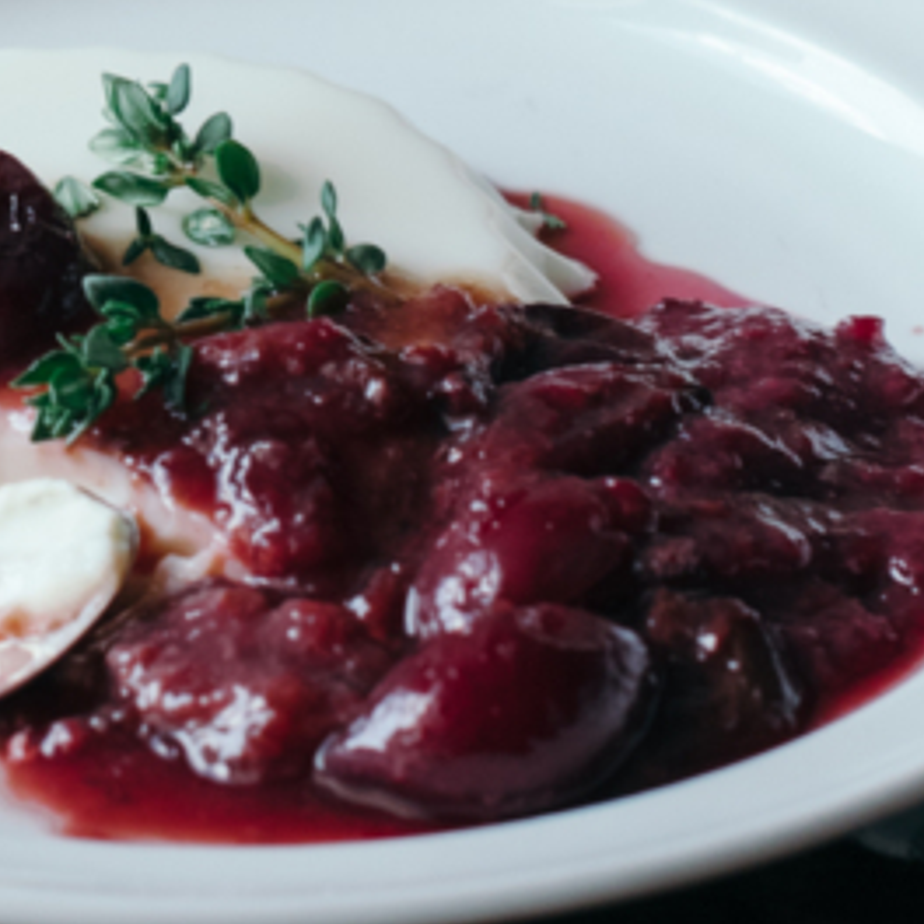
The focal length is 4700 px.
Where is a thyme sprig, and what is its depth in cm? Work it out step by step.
Position in the image: (204, 222)
Edge pixels: (57, 435), (246, 152)
Size in the image = √((246 − 57)² + (435 − 152)²) = 340 px
Physical size ≈ 4.0 cm
Depth = focal length × physical size / size in the image = 4700 × 4.0 / 340 = 55.3 cm
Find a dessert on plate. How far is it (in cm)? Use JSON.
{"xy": [267, 442], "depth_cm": 50.6}
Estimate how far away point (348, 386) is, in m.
0.514
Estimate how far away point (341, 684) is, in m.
0.482
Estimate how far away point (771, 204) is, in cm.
59.7
